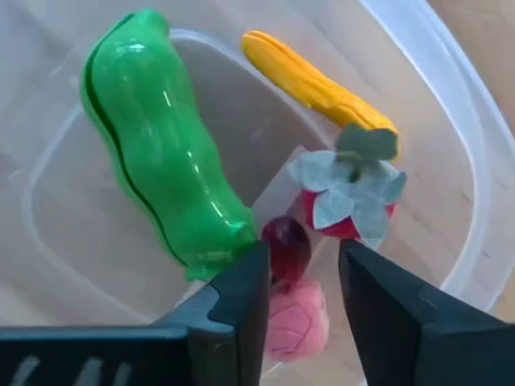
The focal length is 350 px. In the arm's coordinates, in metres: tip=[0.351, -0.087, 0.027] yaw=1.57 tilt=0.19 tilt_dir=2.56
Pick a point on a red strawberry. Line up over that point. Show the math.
Red strawberry: pixel (284, 234)
Where the gripper would land: (305, 248)
Offset right in the picture: about -0.006 m
Offset up in the picture: about 0.005 m
Picture right, in the arm's axes = (cos(yaw), sin(yaw)) = (cos(1.57), sin(1.57)) = (0.001, 1.000)
Picture up, in the arm's axes = (-sin(yaw), cos(yaw)) = (-1.000, 0.001)
Move = offset right * picture right + offset up * picture up = -0.006 * (0.001, 1.000) + 0.005 * (-1.000, 0.001) = (-0.005, -0.006) m
Goal = tip + move = (0.351, -0.087) + (-0.005, -0.006) = (0.346, -0.093) m
Length of the move = sqrt((-0.005)^2 + (-0.006)^2) = 0.008 m
Lined up to begin with (within 0.02 m)? 0.008 < 0.02, so yes
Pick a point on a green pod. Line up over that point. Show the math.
Green pod: pixel (136, 87)
Where the gripper would land: (305, 248)
Offset right in the picture: about -0.047 m
Offset up in the picture: about 0.049 m
Picture right, in the arm's axes = (cos(yaw), sin(yaw)) = (cos(1.57), sin(1.57)) = (0.001, 1.000)
Picture up, in the arm's axes = (-sin(yaw), cos(yaw)) = (-1.000, 0.001)
Move = offset right * picture right + offset up * picture up = -0.047 * (0.001, 1.000) + 0.049 * (-1.000, 0.001) = (-0.049, -0.047) m
Goal = tip + move = (0.351, -0.087) + (-0.049, -0.047) = (0.302, -0.134) m
Length of the move = sqrt((-0.049)^2 + (-0.047)^2) = 0.068 m
Lined up to begin with (within 0.02 m)? 0.068 >= 0.02, so no
